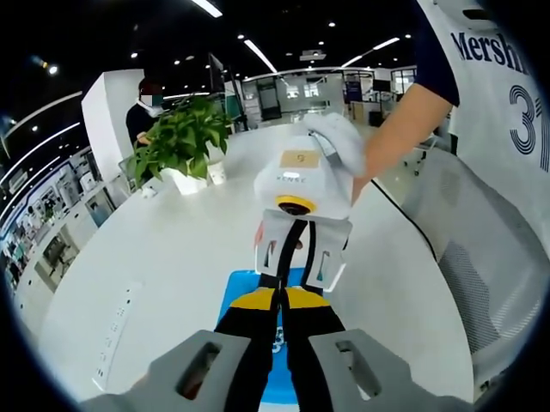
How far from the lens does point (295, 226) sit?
6.78 inches

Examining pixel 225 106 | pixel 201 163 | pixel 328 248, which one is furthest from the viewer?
pixel 225 106

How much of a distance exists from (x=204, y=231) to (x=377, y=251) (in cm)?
37.5

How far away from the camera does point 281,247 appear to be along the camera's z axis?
6.62 inches

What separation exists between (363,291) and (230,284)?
18.8cm

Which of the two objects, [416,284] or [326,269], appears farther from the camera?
[416,284]

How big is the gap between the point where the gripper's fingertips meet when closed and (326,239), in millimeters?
65

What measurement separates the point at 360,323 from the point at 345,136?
8.76 inches

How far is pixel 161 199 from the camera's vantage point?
2.092 feet

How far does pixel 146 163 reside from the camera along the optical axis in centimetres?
44.3

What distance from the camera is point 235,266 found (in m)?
0.308

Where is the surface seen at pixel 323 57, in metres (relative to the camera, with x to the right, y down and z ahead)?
(1.364, -4.510, 3.939)

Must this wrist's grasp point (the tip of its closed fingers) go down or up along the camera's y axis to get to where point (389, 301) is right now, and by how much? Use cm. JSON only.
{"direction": "down", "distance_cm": 7.6}

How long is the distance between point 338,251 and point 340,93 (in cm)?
613.4

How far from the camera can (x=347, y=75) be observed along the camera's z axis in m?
4.311

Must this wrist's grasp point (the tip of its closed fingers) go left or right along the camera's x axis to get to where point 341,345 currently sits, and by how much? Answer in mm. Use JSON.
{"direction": "right", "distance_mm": 20}

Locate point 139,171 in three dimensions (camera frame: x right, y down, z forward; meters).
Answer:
(-0.418, -0.108, 0.424)

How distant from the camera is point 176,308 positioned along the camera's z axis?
238mm

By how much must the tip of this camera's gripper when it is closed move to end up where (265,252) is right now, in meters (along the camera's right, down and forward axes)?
(-0.015, -0.015, 0.055)

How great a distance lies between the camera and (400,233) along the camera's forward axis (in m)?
0.294

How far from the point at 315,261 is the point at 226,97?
1755 mm

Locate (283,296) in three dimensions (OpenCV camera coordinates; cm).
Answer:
(0.3, 5.9, 11.0)

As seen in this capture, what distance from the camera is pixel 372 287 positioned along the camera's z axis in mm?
224

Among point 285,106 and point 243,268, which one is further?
point 285,106

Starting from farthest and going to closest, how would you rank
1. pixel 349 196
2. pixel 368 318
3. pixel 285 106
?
pixel 285 106, pixel 368 318, pixel 349 196

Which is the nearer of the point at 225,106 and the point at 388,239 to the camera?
the point at 388,239

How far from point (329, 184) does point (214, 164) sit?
1.817 ft
